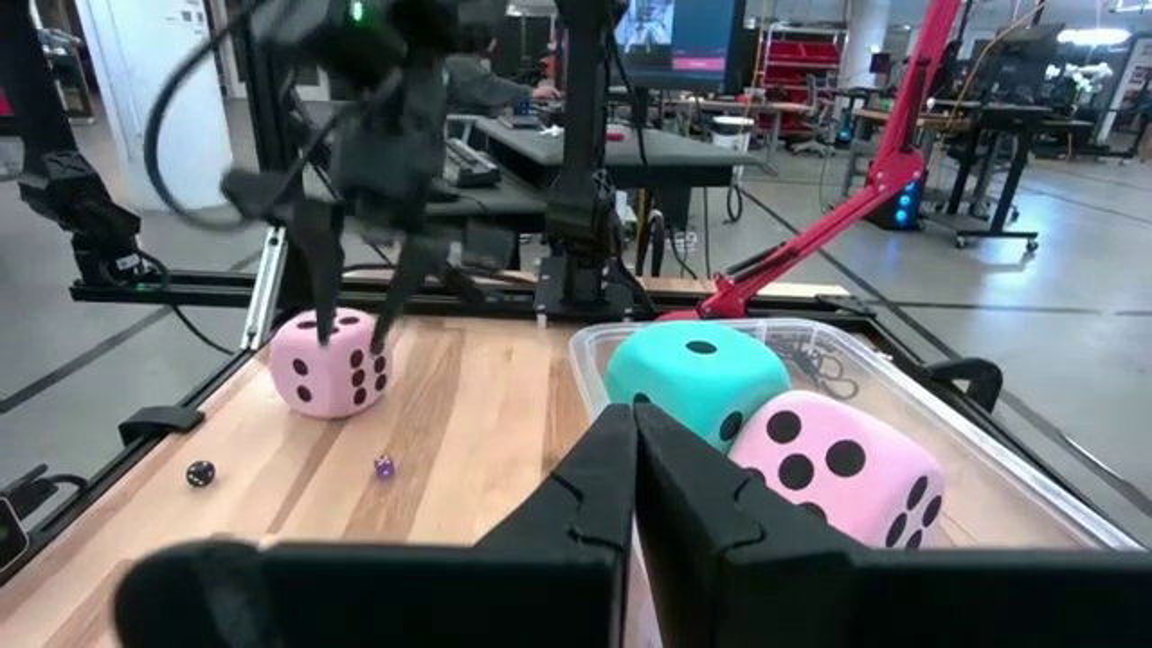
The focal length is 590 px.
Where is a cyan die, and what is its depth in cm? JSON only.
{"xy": [693, 368], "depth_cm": 30.6}
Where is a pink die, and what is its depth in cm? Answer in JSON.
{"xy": [830, 456], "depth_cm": 26.5}
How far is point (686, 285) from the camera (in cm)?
84.8
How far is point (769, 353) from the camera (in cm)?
32.3
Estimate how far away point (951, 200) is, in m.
4.292
